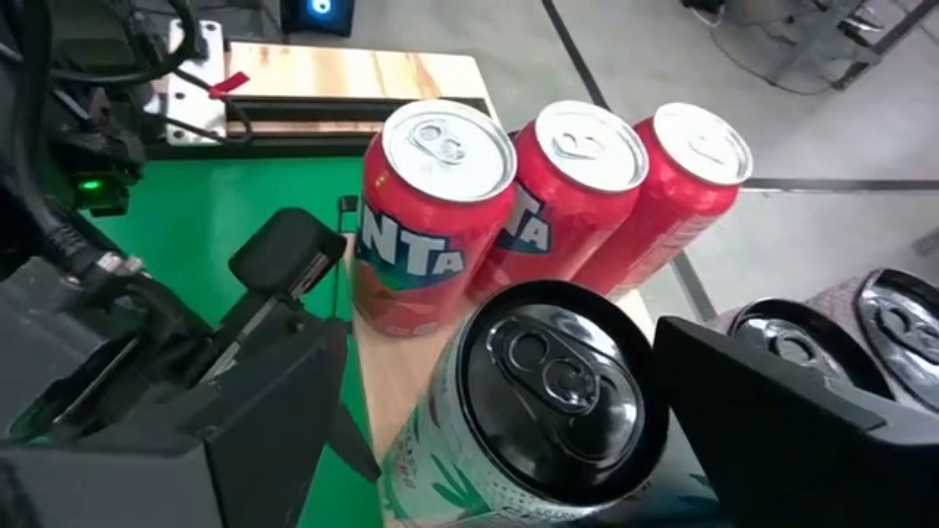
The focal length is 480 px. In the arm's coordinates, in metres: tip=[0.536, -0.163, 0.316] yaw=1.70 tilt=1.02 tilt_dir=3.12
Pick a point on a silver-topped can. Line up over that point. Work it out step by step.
Silver-topped can: at (437, 192)
Going straight down, the gripper lands at: (509, 348)
Error right in the image: about -0.016 m
Error up in the image: about 0.073 m
Image right, in the arm's axes = (cos(yaw), sin(yaw)) = (cos(1.70), sin(1.70)) = (-0.129, 0.992)
Image up, in the arm's axes = (-sin(yaw), cos(yaw)) = (-0.992, -0.129)
Move = error right * image right + error up * image up = -0.016 * (-0.129, 0.992) + 0.073 * (-0.992, -0.129) = (-0.070, -0.025) m
New position = tip + move = (0.536, -0.163) + (-0.070, -0.025) = (0.466, -0.188) m
Distance to move = sqrt((-0.070)^2 + (-0.025)^2) = 0.074 m
Lined up to begin with (within 0.02 m)? 0.074 >= 0.02, so no
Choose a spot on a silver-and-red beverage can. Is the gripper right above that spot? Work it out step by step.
Silver-and-red beverage can: at (699, 151)
Going straight down, the gripper lands at: (509, 348)
Error right in the image: about 0.110 m
Error up in the image: about 0.129 m
Image right, in the arm's axes = (cos(yaw), sin(yaw)) = (cos(1.70), sin(1.70)) = (-0.129, 0.992)
Image up, in the arm's axes = (-sin(yaw), cos(yaw)) = (-0.992, -0.129)
Move = error right * image right + error up * image up = 0.110 * (-0.129, 0.992) + 0.129 * (-0.992, -0.129) = (-0.142, 0.092) m
New position = tip + move = (0.536, -0.163) + (-0.142, 0.092) = (0.394, -0.071) m
Distance to move = sqrt((-0.142)^2 + 0.092^2) = 0.169 m
Lined up (within 0.02 m)? 0.169 >= 0.02, so no
